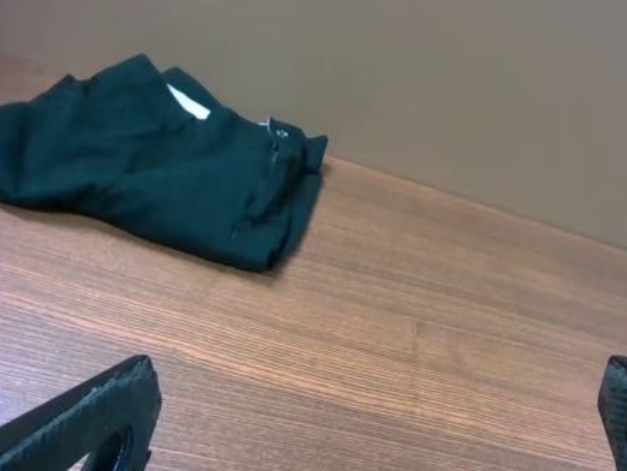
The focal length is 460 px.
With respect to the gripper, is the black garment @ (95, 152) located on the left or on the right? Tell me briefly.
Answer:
left
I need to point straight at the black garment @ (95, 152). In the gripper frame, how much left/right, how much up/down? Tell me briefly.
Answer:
It's 25.0 cm to the left and 5.0 cm down.
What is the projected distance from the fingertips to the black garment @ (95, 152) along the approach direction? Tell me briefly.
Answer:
The black garment @ (95, 152) is 30.7 cm ahead.
